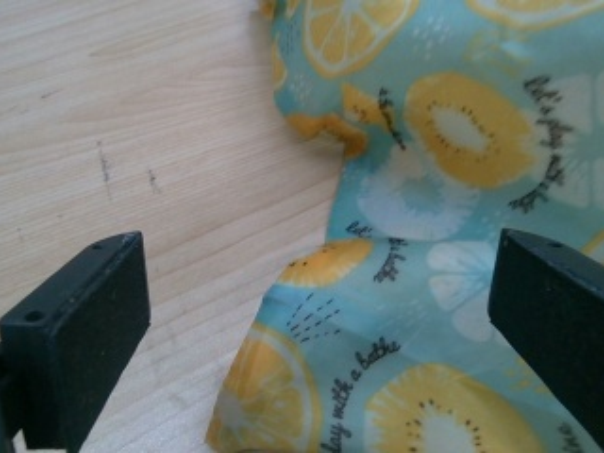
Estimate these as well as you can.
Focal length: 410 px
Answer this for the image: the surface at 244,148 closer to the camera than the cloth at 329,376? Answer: No.
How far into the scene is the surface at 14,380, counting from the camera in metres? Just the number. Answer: 0.058
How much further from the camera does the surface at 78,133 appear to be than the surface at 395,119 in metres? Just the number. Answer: 0.054
